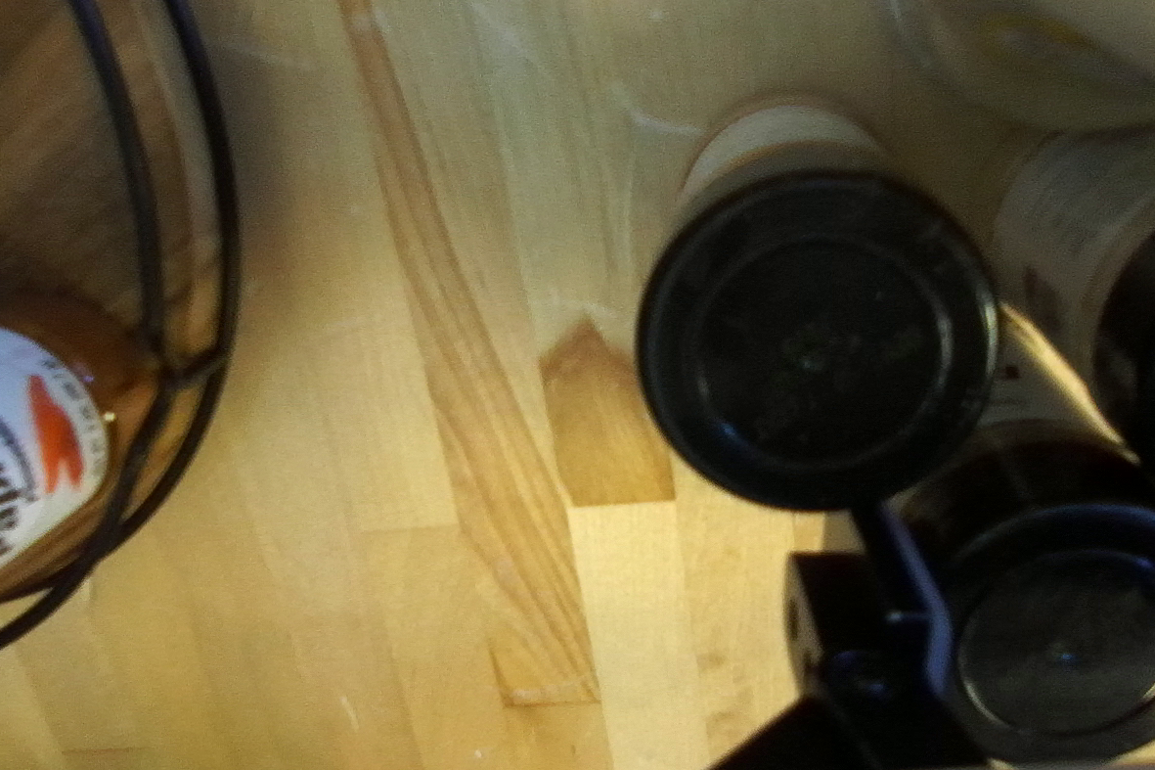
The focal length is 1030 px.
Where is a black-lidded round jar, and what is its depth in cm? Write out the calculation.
Location: (819, 319)
Endpoints: (661, 258), (988, 376)
Size in pixels = √((988 - 661)² + (376 - 258)²) = 348 px
Actual size ≈ 4.3 cm
Distance = focal length · actual size / size in pixels = 1030 · 4.3 / 348 = 12.7 cm
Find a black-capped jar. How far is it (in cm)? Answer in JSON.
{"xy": [1087, 587], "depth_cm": 13.4}
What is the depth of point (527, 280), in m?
0.235
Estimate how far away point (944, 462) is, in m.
0.131
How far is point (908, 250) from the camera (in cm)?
12.0
